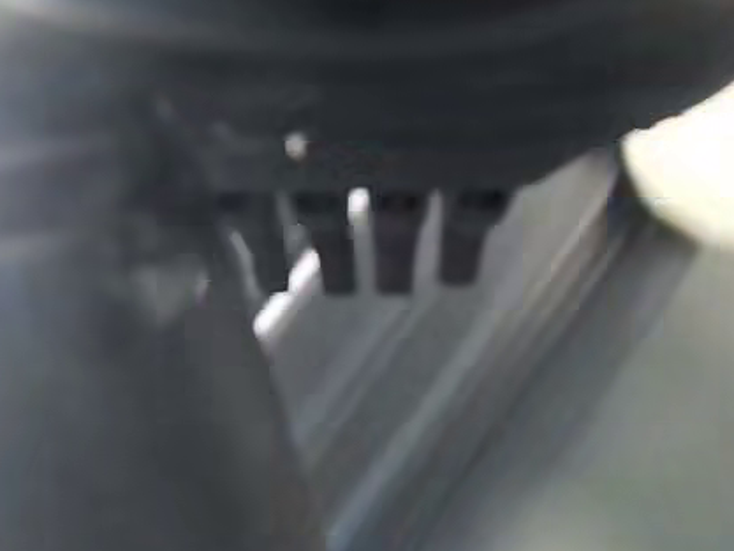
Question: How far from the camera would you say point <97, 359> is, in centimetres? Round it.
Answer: ~5 centimetres.

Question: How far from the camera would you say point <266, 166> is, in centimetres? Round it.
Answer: ~7 centimetres.

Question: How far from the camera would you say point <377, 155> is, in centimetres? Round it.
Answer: ~7 centimetres.

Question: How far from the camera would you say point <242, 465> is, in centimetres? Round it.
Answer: ~6 centimetres.

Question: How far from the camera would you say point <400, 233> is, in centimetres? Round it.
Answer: ~11 centimetres.

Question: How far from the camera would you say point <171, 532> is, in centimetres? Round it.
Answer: ~6 centimetres.

